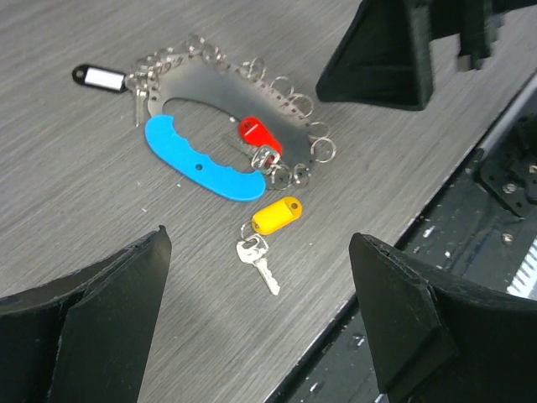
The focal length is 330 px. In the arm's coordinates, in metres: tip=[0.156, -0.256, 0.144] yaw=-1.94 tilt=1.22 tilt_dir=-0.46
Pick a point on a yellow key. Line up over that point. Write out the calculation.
Yellow key: pixel (276, 215)
Where the gripper would land: (228, 275)
Gap right in the picture ~ 0.039 m
Gap up in the picture ~ 0.052 m
Picture right, in the arm's axes = (cos(yaw), sin(yaw)) = (cos(-1.94), sin(-1.94)) = (-0.361, -0.933)
Picture up, in the arm's axes = (-sin(yaw), cos(yaw)) = (0.933, -0.361)
Move = gap right * picture right + gap up * picture up = 0.039 * (-0.361, -0.933) + 0.052 * (0.933, -0.361) = (0.034, -0.055) m
Target = tip + move = (0.156, -0.256) + (0.034, -0.055) = (0.190, -0.311) m
Length of the move = sqrt(0.034**2 + (-0.055)**2) = 0.065 m
Lined up before moving (within 0.02 m)? 0.065 >= 0.02, so no
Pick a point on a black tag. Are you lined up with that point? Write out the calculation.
Black tag: pixel (99, 78)
Where the gripper would land: (228, 275)
Gap right in the picture ~ -0.119 m
Gap up in the picture ~ 0.165 m
Picture right, in the arm's axes = (cos(yaw), sin(yaw)) = (cos(-1.94), sin(-1.94)) = (-0.361, -0.933)
Picture up, in the arm's axes = (-sin(yaw), cos(yaw)) = (0.933, -0.361)
Move = gap right * picture right + gap up * picture up = -0.119 * (-0.361, -0.933) + 0.165 * (0.933, -0.361) = (0.197, 0.051) m
Target = tip + move = (0.156, -0.256) + (0.197, 0.051) = (0.353, -0.205) m
Length of the move = sqrt(0.197**2 + 0.051**2) = 0.203 m
Lined up (within 0.02 m)? 0.203 >= 0.02, so no
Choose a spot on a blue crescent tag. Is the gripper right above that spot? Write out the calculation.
Blue crescent tag: pixel (197, 160)
Where the gripper would land: (228, 275)
Gap right in the picture ~ -0.030 m
Gap up in the picture ~ 0.095 m
Picture right, in the arm's axes = (cos(yaw), sin(yaw)) = (cos(-1.94), sin(-1.94)) = (-0.361, -0.933)
Picture up, in the arm's axes = (-sin(yaw), cos(yaw)) = (0.933, -0.361)
Move = gap right * picture right + gap up * picture up = -0.030 * (-0.361, -0.933) + 0.095 * (0.933, -0.361) = (0.099, -0.006) m
Target = tip + move = (0.156, -0.256) + (0.099, -0.006) = (0.255, -0.262) m
Length of the move = sqrt(0.099**2 + (-0.006)**2) = 0.099 m
Lined up (within 0.02 m)? 0.099 >= 0.02, so no
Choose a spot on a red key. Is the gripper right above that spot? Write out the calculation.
Red key: pixel (255, 133)
Where the gripper would land: (228, 275)
Gap right in the picture ~ 0.020 m
Gap up in the picture ~ 0.127 m
Picture right, in the arm's axes = (cos(yaw), sin(yaw)) = (cos(-1.94), sin(-1.94)) = (-0.361, -0.933)
Picture up, in the arm's axes = (-sin(yaw), cos(yaw)) = (0.933, -0.361)
Move = gap right * picture right + gap up * picture up = 0.020 * (-0.361, -0.933) + 0.127 * (0.933, -0.361) = (0.111, -0.065) m
Target = tip + move = (0.156, -0.256) + (0.111, -0.065) = (0.267, -0.321) m
Length of the move = sqrt(0.111**2 + (-0.065)**2) = 0.129 m
Lined up (within 0.02 m)? 0.129 >= 0.02, so no
